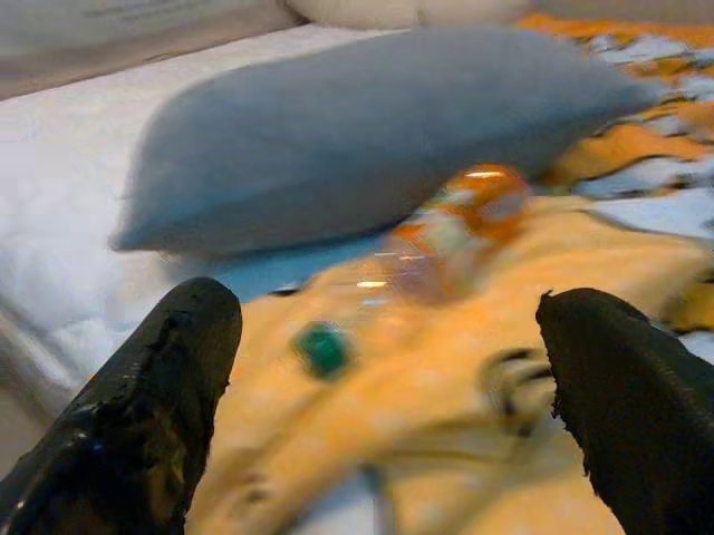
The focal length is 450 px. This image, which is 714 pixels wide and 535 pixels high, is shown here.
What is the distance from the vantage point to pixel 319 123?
351 mm

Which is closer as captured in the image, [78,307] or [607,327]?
[607,327]

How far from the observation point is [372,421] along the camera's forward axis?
0.740 feet

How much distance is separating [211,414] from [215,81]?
349 millimetres

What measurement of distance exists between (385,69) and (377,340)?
8.95 inches

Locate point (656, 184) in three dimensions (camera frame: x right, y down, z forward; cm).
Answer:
(25.6, -6.8, 38.6)

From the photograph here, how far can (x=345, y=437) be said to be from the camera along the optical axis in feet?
0.749

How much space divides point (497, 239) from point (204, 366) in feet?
0.843

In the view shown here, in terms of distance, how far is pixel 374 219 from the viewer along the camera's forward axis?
1.331 ft

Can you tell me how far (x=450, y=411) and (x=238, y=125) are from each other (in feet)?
0.860

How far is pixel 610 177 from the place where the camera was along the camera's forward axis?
0.438m

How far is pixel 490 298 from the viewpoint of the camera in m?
0.266

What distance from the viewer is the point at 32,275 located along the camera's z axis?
1.622 feet

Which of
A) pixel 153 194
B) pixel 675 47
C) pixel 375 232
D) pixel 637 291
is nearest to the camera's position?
pixel 637 291

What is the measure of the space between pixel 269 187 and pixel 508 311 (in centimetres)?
19.6

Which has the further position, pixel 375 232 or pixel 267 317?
pixel 375 232

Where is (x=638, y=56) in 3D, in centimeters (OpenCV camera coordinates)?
(53.5, -39.2, 85.8)

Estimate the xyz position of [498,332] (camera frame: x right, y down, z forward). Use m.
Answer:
(0.075, 0.036, 0.238)

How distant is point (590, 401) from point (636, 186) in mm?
384

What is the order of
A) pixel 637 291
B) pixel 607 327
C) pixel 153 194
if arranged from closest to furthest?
pixel 607 327 → pixel 637 291 → pixel 153 194

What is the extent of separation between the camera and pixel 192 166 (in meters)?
0.341

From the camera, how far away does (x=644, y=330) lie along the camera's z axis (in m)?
0.077

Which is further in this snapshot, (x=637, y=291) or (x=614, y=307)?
(x=637, y=291)
